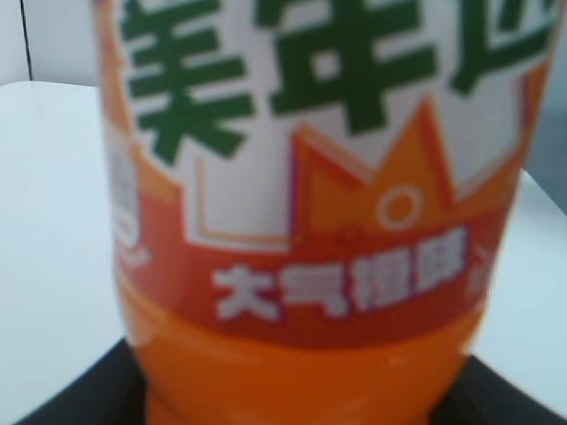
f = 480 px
Are the camera and pixel column 526, row 290 less than 20 centimeters apart?
Answer:
nope
Tell me the distance between the camera and pixel column 70, row 312. In cm, please. Digits only.
Answer:
23.3
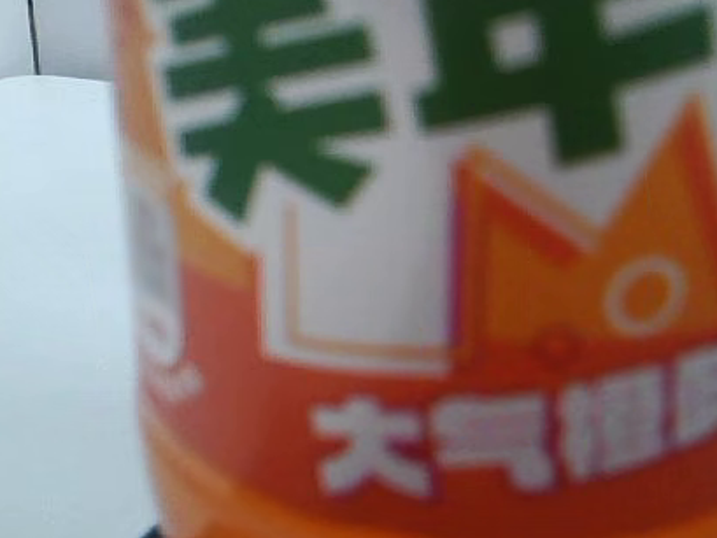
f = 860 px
Are the camera and pixel column 11, row 205 less than 20 centimeters apart?
Answer:
nope
Tell me the distance between the camera and pixel column 99, row 128. In cm, please. Digits only.
Answer:
51.9
